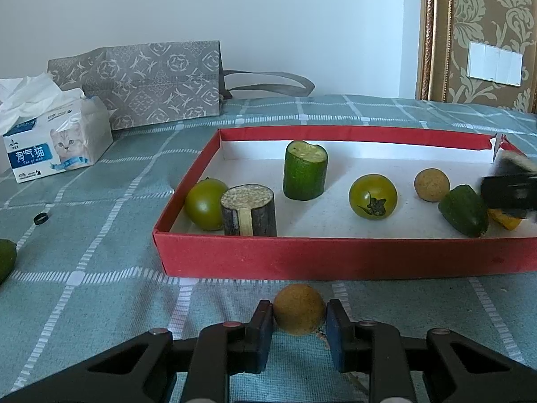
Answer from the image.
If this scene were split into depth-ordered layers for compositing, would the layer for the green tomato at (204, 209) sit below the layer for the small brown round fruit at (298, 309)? yes
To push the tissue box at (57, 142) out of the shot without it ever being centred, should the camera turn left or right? right
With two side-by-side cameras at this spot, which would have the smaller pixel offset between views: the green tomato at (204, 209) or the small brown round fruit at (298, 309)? the green tomato
